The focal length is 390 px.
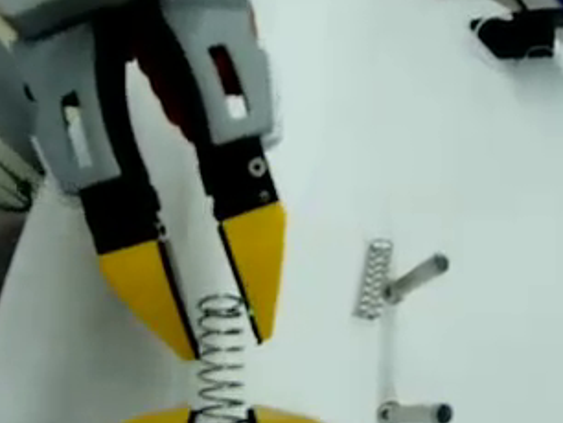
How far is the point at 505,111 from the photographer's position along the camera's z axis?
379 mm

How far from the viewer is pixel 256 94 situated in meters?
0.12

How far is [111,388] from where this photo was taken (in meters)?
0.18

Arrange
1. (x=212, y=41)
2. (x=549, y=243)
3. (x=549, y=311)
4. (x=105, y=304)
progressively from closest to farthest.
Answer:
(x=212, y=41)
(x=105, y=304)
(x=549, y=311)
(x=549, y=243)

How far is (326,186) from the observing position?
0.882ft

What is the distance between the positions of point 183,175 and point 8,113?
129 millimetres

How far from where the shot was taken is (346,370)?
0.21 meters

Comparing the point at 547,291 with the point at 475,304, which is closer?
the point at 475,304

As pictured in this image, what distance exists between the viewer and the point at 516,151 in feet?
1.15

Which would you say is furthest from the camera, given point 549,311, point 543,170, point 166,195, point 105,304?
point 543,170

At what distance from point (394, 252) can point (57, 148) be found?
0.22 m

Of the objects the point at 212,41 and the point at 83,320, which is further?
the point at 83,320

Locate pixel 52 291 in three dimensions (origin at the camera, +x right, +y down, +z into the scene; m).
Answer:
(-0.132, 0.046, 0.193)

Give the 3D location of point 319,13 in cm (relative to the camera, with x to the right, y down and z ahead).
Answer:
(4.6, -21.0, 37.5)

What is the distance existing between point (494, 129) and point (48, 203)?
40.5 cm

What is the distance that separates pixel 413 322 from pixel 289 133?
0.16m

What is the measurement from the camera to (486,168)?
0.32m

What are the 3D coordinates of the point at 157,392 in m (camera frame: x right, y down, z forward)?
(-0.064, 0.097, 0.183)

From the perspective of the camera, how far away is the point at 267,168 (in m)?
0.12

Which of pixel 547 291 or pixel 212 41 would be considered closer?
pixel 212 41

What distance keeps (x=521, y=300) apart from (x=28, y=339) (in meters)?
0.35

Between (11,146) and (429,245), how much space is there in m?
0.31

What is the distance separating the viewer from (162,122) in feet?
0.87
